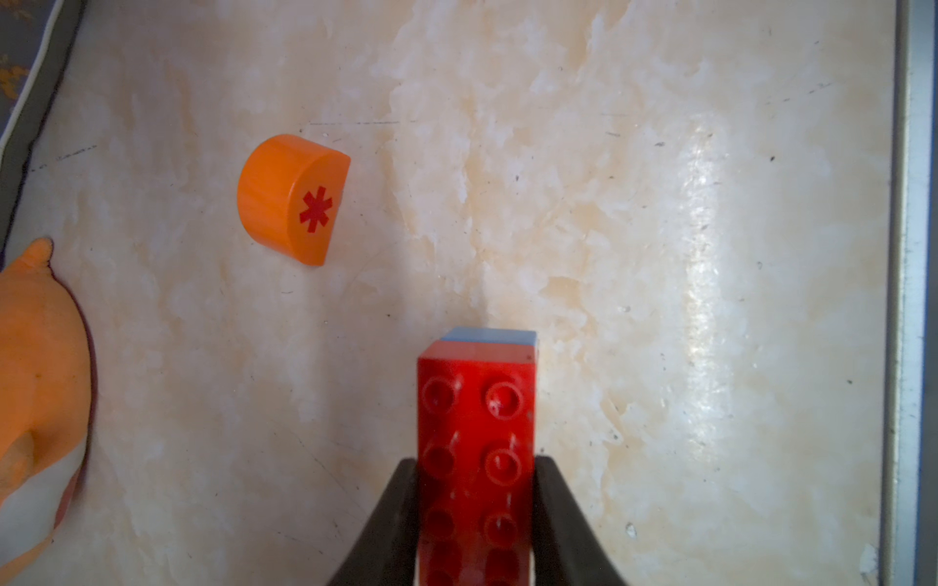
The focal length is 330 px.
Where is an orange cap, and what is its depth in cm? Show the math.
Pixel: (291, 181)
Endpoints: (274, 249), (304, 139)
Size in pixels = sqrt((304 - 274)^2 + (249 - 139)^2) = 114 px
Actual size ≈ 5.7 cm
Distance = focal length * actual size / size in pixels = 330 * 5.7 / 114 = 16.5 cm
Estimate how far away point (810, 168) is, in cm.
14.4
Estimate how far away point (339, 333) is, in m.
0.203
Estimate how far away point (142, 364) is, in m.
0.242
